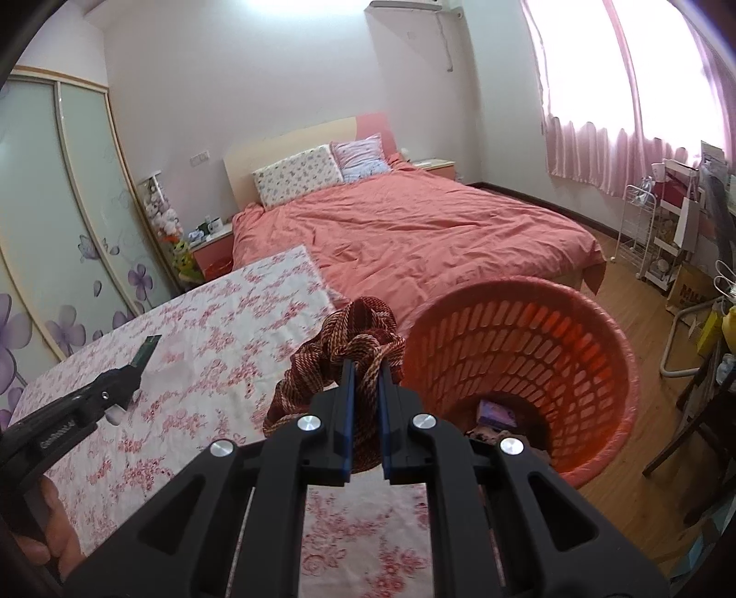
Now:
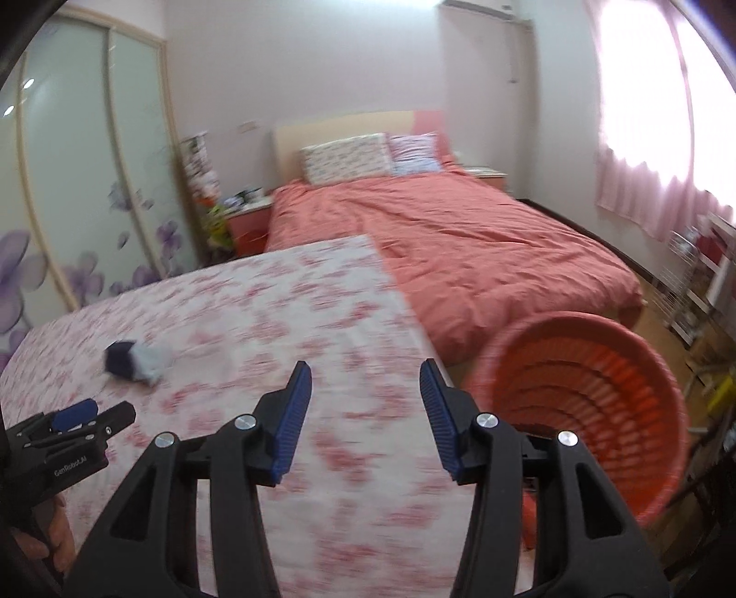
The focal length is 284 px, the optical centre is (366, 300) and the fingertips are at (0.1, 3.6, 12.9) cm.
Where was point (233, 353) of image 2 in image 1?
[194, 364]
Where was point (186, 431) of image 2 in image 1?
[161, 431]
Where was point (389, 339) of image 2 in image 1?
[314, 330]
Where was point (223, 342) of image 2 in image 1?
[186, 356]
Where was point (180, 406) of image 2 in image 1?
[156, 413]
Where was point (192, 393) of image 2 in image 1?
[165, 401]
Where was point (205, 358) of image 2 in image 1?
[173, 371]
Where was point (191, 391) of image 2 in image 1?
[164, 399]
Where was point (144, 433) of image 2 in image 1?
[132, 440]
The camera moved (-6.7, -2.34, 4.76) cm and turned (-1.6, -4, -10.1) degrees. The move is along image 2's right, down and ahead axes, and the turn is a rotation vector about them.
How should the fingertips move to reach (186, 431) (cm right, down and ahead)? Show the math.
Match in image 1: (161, 431)
Lens distortion: large, but it mostly cancels out here
With the camera's turn undone = (161, 431) rotated by (1.6, 4, 10.1) degrees = (174, 382)
Disparity in y = 382 − 431 = -49 px
Pixels from centre = 382 − 300 = 82 px
Depth = (focal length × move down − pixels from centre × move ahead) ÷ disparity = (284 × (-2.34) − 82 × 4.76) ÷ (-49) = (-664.56 − 390.32) ÷ (-49) = -1054.88 ÷ (-49) = 21.5 cm
Right of the camera ≈ -17.8 cm
Down from the camera ≈ 12.9 cm
Offset = (right, down, depth) − fingertips = (-17.8, 12.9, 21.5) − (0.1, 3.6, 12.9) = (-17.9, 9.3, 8.6) cm
Would closing now pinch that exact spot? no
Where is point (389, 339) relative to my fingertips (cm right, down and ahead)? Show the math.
Match in image 1: (314, 330)
Lens distortion: small
With the camera's turn undone = (314, 330) rotated by (1.6, 4, 10.1) degrees = (331, 314)
Disparity in x = 331 − 389 = -58 px
Pixels from centre = 331 − 366 = -35 px
Depth = (focal length × move right − pixels from centre × move ahead) ÷ disparity = (284 × (-6.7) − (-35) × 4.76) ÷ (-58) = (-1902.8 − (-166.6)) ÷ (-58) = -1736.2 ÷ (-58) = 29.9 cm
Right of the camera = (x − centre x) × depth ÷ focal length = (389 − 366) × 29.9 ÷ 284 = 2.4 cm
Down from the camera = (y − centre y) × depth ÷ focal length = (339 − 300) × 29.9 ÷ 284 = 4.1 cm
Offset = (right, down, depth) − fingertips = (2.4, 4.1, 29.9) − (0.1, 3.6, 12.9) = (2.3, 0.5, 17.0) cm
Would closing now pinch that exact spot? no
